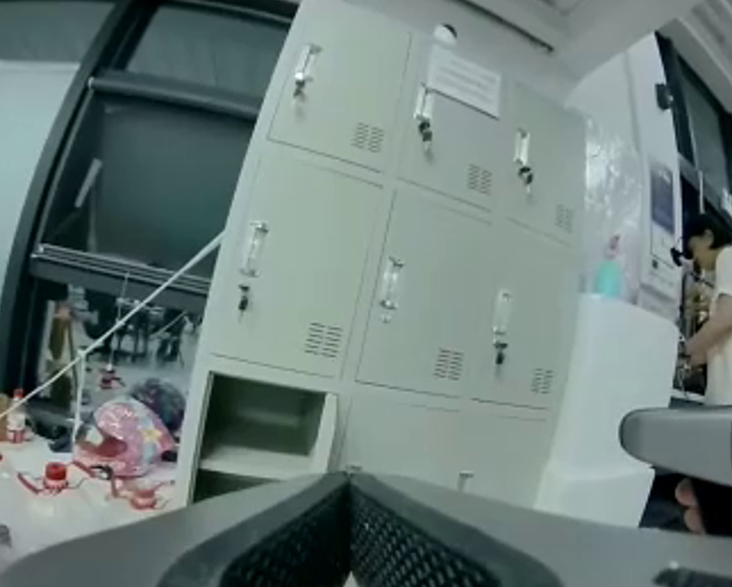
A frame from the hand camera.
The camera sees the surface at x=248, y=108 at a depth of 1.32 meters.
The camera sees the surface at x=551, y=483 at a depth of 0.78 meters.
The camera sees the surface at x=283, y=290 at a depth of 0.65 meters.
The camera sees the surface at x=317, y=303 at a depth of 0.67 meters.
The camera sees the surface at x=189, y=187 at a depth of 1.41 meters.
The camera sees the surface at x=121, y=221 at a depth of 1.34 meters.
